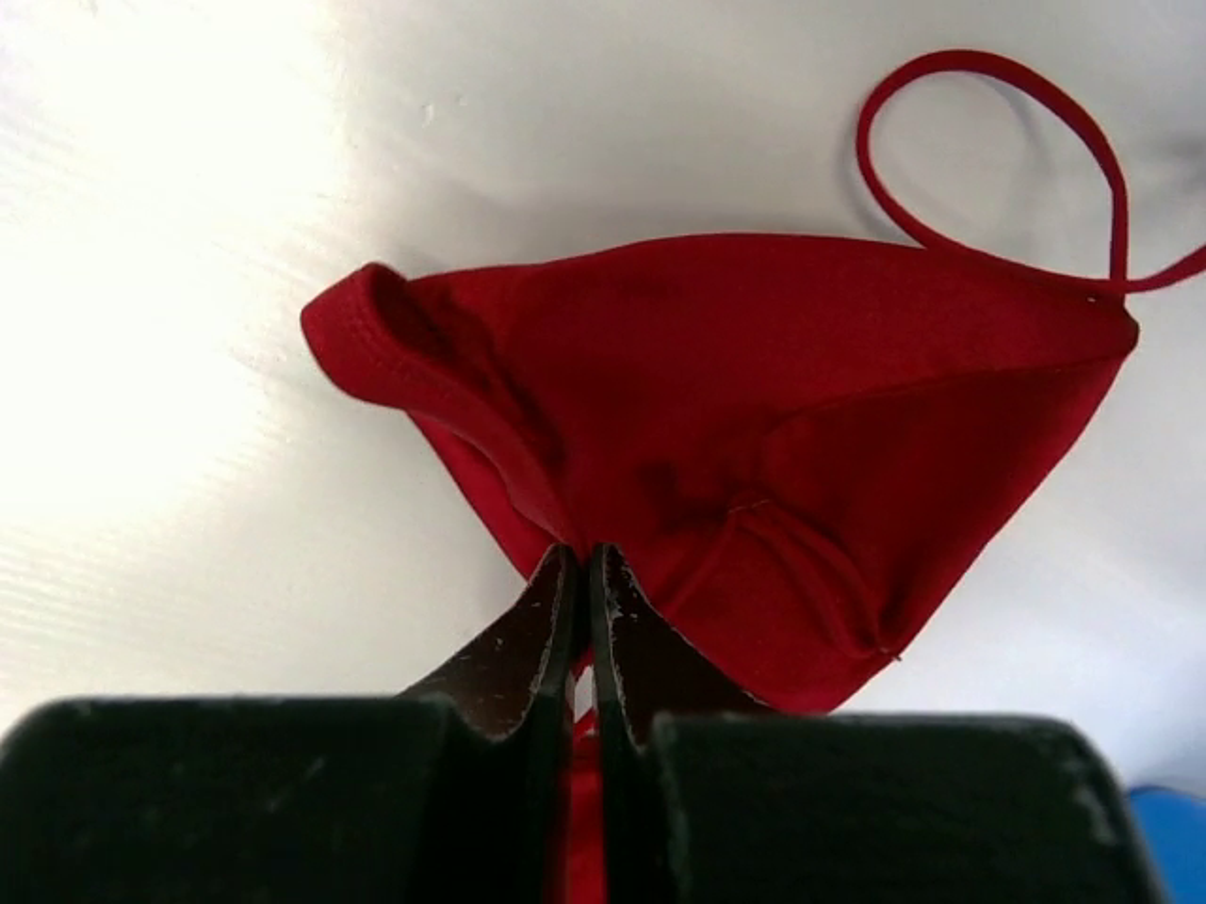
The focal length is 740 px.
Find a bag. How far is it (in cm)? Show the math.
Location: (801, 422)
Opposite edges: (516, 564), (1022, 68)
Size in pixels = sqrt((1022 - 516)^2 + (564 - 68)^2) = 709 px
Physical size ≈ 16.6 cm
Depth = focal length * physical size / size in pixels = 740 * 16.6 / 709 = 17.3 cm
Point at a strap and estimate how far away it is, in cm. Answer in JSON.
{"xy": [1116, 287], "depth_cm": 18.7}
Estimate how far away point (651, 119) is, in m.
0.156
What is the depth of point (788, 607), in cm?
19.8
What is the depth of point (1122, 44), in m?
0.171
